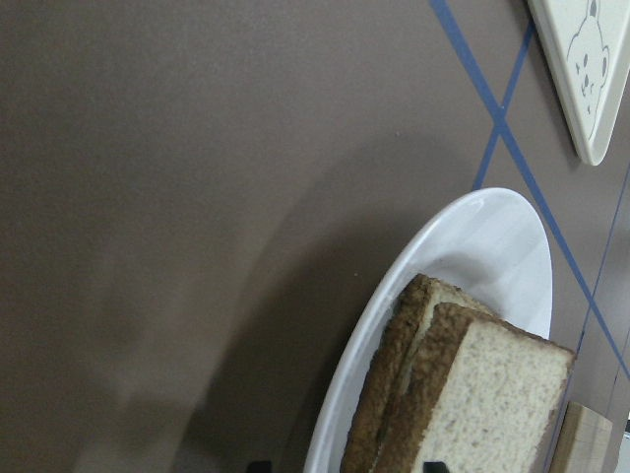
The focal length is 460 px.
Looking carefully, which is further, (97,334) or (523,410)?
(523,410)

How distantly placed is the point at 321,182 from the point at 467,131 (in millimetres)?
115

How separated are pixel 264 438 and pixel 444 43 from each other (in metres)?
0.187

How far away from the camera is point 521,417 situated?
0.210 meters

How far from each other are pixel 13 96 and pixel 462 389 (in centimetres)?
17.2

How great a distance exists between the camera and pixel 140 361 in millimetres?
126

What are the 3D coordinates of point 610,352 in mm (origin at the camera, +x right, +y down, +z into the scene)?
(477, 183, 737)

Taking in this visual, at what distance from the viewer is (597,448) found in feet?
2.233

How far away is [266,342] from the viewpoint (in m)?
0.160

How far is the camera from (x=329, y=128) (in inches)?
6.51

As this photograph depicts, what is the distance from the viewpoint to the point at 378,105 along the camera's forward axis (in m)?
0.184

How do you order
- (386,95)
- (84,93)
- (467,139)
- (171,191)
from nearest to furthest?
(84,93) < (171,191) < (386,95) < (467,139)

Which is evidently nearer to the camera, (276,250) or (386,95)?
(276,250)

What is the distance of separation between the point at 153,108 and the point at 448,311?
12.8cm

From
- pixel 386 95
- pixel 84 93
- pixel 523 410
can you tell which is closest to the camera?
pixel 84 93

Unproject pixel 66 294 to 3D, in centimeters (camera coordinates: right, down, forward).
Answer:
(-5.9, 1.3, 10.9)

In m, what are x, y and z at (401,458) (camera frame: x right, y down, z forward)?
(0.033, 0.083, 0.174)

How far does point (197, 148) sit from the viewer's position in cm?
12.8

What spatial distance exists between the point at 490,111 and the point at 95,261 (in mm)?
227

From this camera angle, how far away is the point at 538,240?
0.248 metres

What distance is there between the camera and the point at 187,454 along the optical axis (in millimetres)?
143

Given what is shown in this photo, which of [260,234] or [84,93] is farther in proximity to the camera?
[260,234]

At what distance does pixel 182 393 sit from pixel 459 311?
0.104 m
